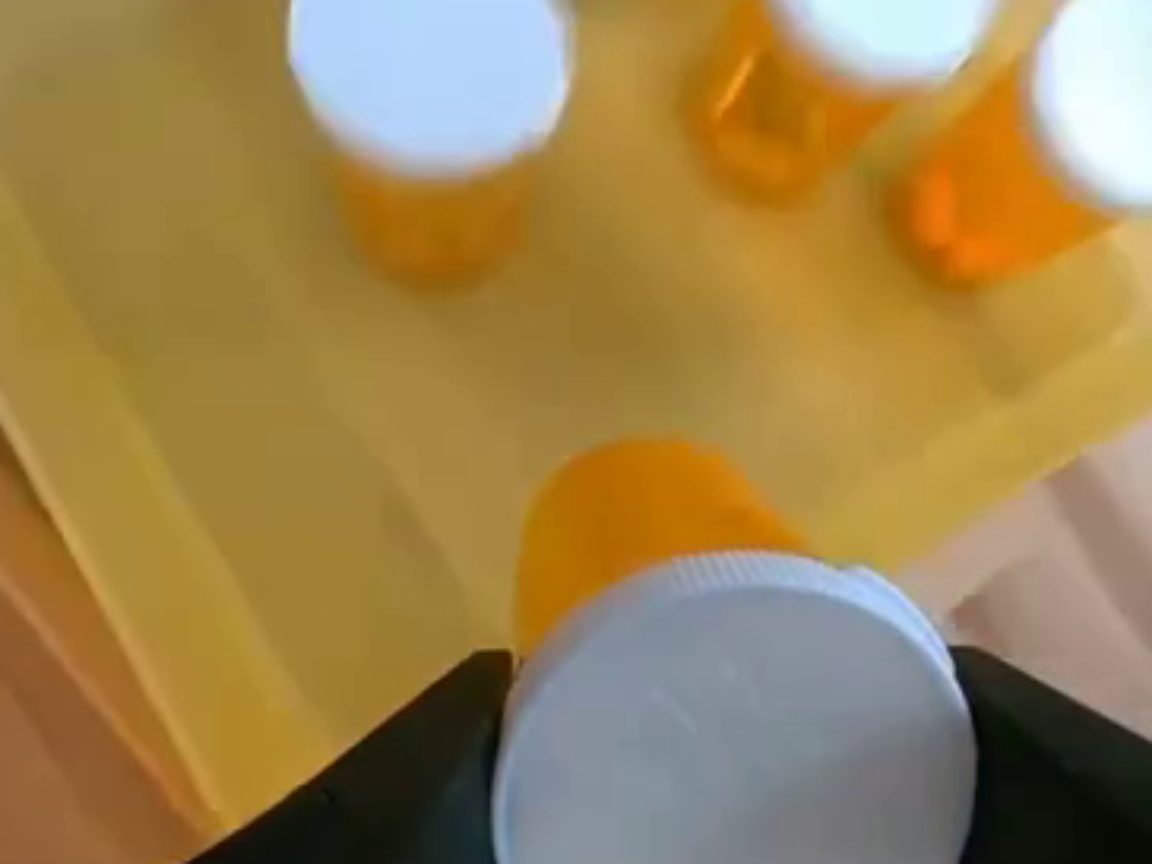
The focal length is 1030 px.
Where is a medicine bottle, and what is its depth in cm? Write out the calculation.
Location: (723, 780)
Opposite edges: (508, 706), (973, 758)
Span in pixels = √((973 - 508)² + (758 - 706)²) = 468 px
Actual span ≈ 4.1 cm
Depth = focal length × actual span / span in pixels = 1030 × 4.1 / 468 = 9.0 cm
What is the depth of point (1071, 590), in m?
0.255
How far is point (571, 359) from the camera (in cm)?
23.3
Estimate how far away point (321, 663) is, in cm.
21.4
